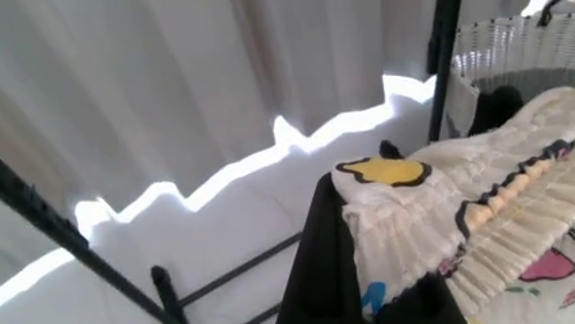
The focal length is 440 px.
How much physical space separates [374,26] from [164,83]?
1.872 feet

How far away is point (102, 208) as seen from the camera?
128.0cm

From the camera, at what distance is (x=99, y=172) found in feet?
3.89

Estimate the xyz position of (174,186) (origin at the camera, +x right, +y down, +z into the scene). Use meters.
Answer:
(-0.328, 0.073, 1.310)

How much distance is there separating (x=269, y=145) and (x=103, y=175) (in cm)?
46.4

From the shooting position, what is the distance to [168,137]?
116.6 cm

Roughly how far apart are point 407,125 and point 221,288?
73.1 centimetres

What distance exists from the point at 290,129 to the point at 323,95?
0.14 metres

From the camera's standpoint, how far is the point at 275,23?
1.06 meters

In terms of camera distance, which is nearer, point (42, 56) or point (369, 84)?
point (42, 56)

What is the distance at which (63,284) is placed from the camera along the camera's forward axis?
117.9cm

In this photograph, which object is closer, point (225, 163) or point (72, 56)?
point (72, 56)

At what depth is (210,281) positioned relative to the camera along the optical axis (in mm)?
1138

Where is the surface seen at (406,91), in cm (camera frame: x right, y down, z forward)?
(38.6, -22.8, 143.7)

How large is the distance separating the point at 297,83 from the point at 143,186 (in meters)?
0.52

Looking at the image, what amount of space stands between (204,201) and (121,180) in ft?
0.75

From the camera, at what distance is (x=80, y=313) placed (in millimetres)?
1125

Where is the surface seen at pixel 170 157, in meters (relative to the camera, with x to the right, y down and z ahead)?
(-0.317, -0.009, 1.225)

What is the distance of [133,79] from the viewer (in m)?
1.02

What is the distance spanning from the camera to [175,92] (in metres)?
1.08

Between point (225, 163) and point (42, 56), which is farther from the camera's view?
point (225, 163)
